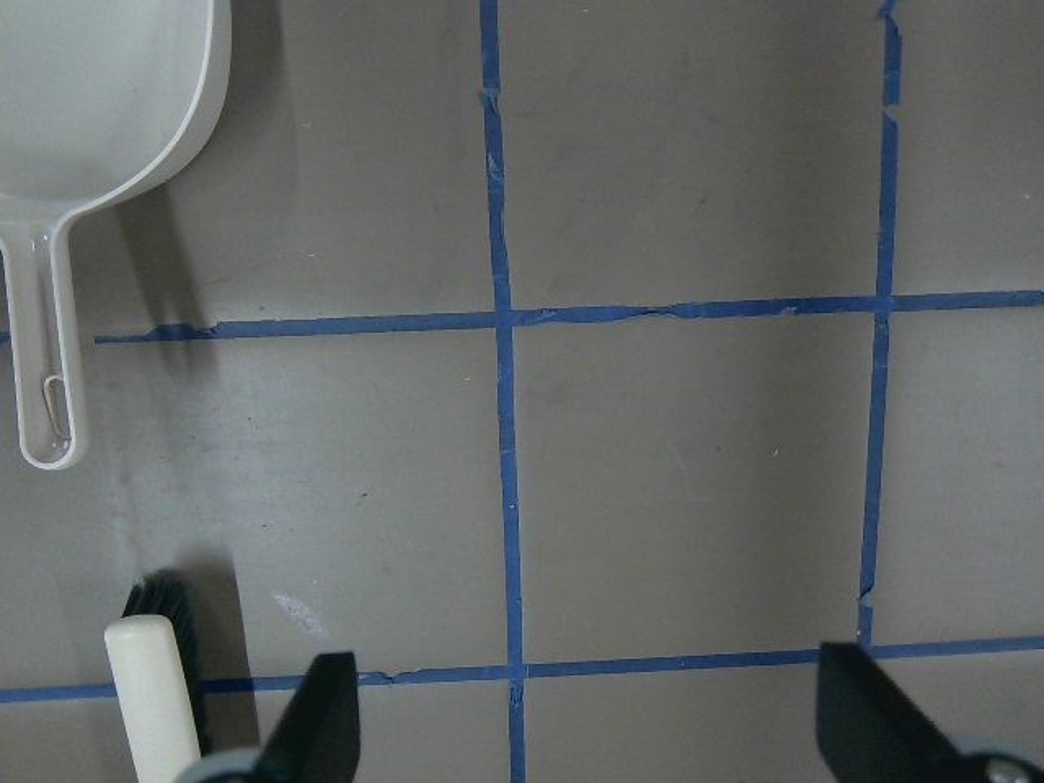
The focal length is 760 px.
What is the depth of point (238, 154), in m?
0.448
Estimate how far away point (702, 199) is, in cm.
45.8
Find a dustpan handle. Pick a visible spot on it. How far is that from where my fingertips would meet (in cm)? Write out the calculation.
Where the fingertips would meet: pixel (581, 664), depth ≈ 16.0 cm
Dustpan handle: pixel (41, 310), depth ≈ 38.8 cm
Forward = object depth - fingertip depth = 38.8 - 16.0 = 22.8 cm
Right of the fingertips ≈ -26.0 cm
Down from the fingertips ≈ -9.9 cm
Straight-line distance = √(forward² + right² + down²) = √(22.8² + (-26.0)² + (-9.9)²) = 36.0 cm
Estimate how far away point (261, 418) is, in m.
0.476
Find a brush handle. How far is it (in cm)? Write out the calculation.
Location: (139, 643)
Edge pixels: (120, 706), (186, 690)
Size in the image = √((186 - 120)² + (706 - 690)²) = 68 px
Actual size ≈ 4.2 cm
Depth = focal length × actual size / size in the image = 760 × 4.2 / 68 = 46.9 cm
